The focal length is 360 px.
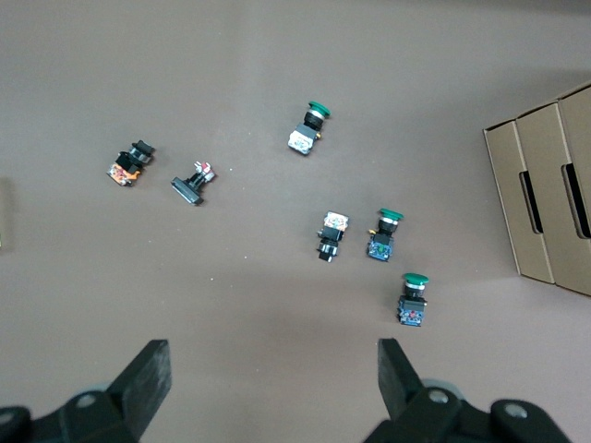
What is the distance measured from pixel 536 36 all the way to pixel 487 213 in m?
0.28

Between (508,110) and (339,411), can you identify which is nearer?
(508,110)

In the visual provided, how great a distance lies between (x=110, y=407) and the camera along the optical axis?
10.6 centimetres

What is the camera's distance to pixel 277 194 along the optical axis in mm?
576

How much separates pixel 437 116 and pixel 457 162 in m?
0.08

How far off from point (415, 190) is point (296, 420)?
0.42 m

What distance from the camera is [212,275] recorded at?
588 mm

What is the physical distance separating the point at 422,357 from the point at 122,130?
2.018ft

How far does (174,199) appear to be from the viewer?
58.6cm

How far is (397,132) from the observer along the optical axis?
1.843 feet

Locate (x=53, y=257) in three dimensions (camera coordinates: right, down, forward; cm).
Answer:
(-41.6, 6.0, 60.2)

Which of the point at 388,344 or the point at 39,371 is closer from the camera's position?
the point at 388,344

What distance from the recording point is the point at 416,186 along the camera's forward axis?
56.3cm

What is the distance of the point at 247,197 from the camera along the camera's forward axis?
579 mm

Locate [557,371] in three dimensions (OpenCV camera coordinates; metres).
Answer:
(0.412, 0.236, 0.562)

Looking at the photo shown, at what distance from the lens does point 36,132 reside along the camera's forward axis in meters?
0.59

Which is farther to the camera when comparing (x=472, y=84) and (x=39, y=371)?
(x=39, y=371)

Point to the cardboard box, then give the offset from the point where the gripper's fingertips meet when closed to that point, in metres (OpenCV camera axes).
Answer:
(554, 198), offset (0.327, -0.089, 0.272)
